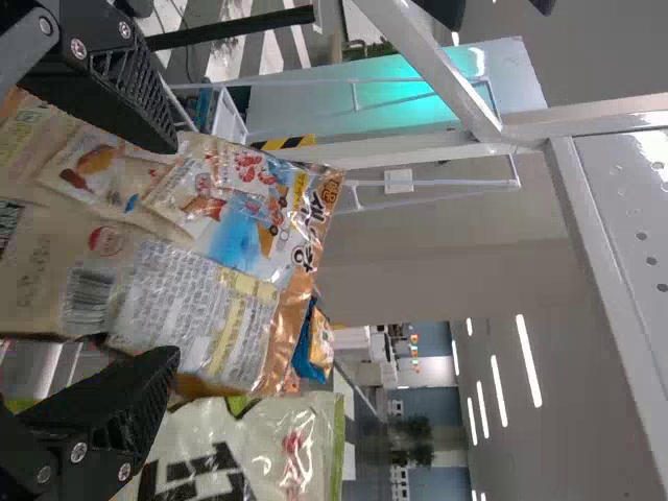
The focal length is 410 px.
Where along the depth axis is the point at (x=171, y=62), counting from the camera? Around 228.5 cm.
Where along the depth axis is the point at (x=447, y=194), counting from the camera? Around 155.7 cm.
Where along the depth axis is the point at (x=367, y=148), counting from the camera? Around 29.7 cm.
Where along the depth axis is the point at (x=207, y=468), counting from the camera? Around 18.6 cm.
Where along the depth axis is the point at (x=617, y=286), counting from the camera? Around 22.4 cm.
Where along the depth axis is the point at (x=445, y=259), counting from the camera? Around 159.5 cm.
